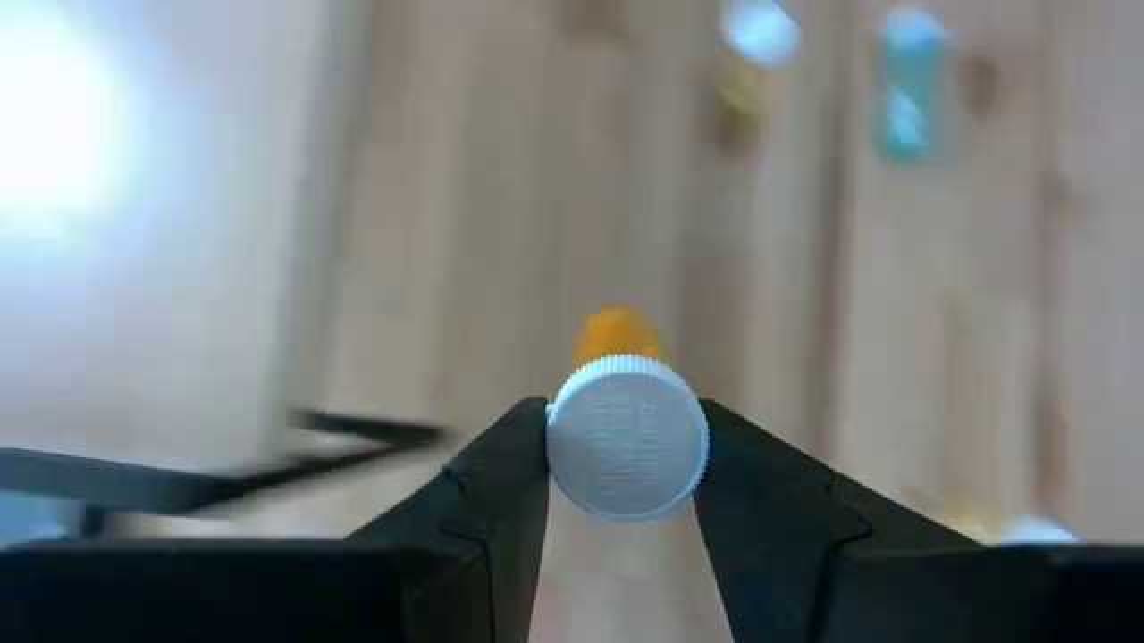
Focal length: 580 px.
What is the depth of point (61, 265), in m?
0.375
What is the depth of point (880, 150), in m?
0.302
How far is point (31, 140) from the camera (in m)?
0.393
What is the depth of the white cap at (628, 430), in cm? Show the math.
Actual span ≈ 2.6 cm
Edge pixels: (628, 356), (628, 520)
Apparent span = 520 − 356 = 164 px
Depth = focal length × actual span ÷ apparent span = 580 × 2.6 ÷ 164 = 9.2 cm
